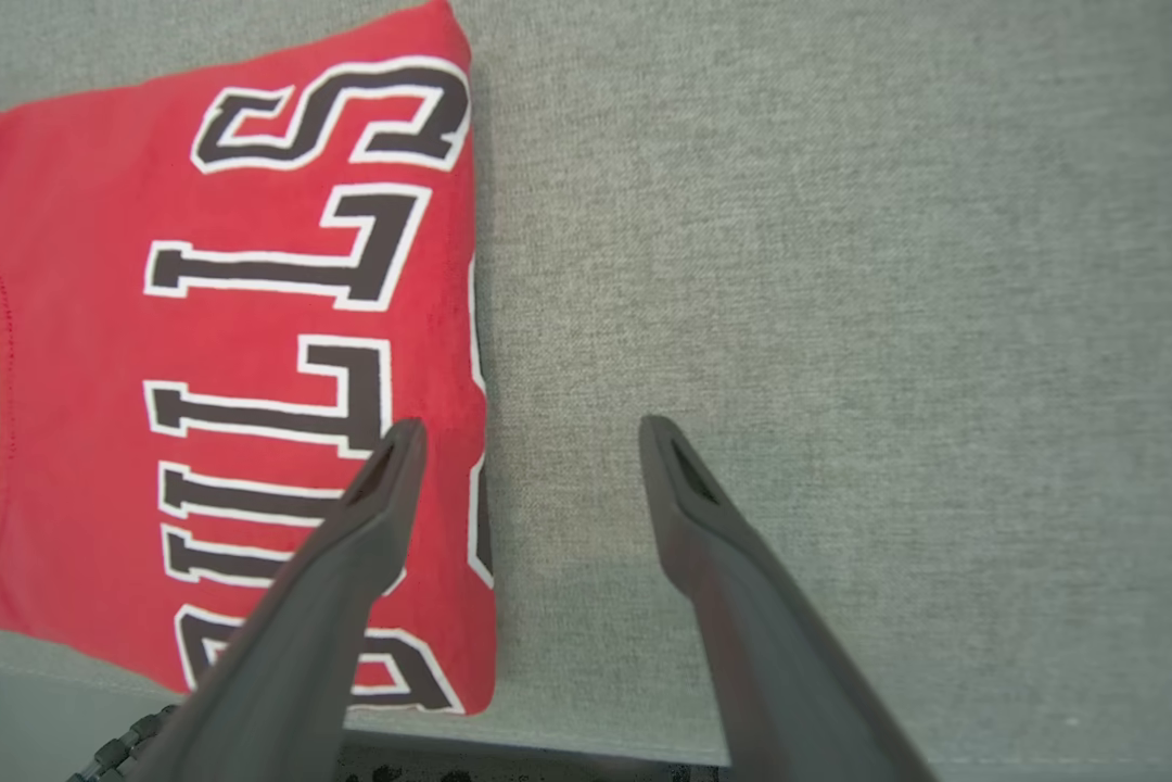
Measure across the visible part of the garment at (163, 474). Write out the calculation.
True span ≈ 15.4 cm
Opposite edges: (146, 83), (173, 687)
Apparent span = √((173 - 146)² + (687 - 83)²) = 605 px
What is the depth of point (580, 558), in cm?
13.6
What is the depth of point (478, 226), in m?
0.134
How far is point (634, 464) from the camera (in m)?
0.130
